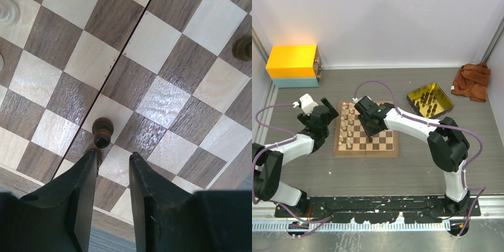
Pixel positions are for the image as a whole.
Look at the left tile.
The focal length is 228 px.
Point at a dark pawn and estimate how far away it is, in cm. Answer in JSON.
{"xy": [102, 132], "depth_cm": 15.6}
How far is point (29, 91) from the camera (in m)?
0.162
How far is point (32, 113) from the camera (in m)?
0.168
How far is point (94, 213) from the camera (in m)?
0.204
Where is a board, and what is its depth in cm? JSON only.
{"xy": [170, 100], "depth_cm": 16.5}
